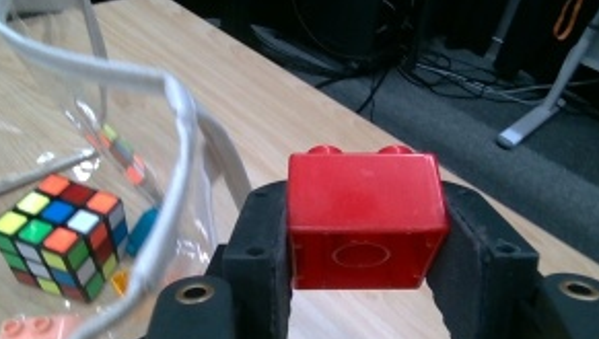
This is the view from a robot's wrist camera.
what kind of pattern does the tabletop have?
it has a light wood grain pattern.
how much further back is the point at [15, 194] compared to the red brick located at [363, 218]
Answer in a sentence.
The depth of the point at [15, 194] minus the depth of the red brick located at [363, 218] comes out to 29.4 centimeters.
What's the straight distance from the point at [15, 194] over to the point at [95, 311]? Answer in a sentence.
As the crow flies, the point at [15, 194] to the point at [95, 311] is 14.0 centimeters.
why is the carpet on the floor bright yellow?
the carpet isn't yellow, it's dark grey.
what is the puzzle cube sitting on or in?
in a clear plastic bag on the table
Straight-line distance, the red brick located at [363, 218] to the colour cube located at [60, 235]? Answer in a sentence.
distance from the red brick located at [363, 218] to the colour cube located at [60, 235] is roughly 25.8 centimeters
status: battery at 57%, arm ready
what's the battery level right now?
57%
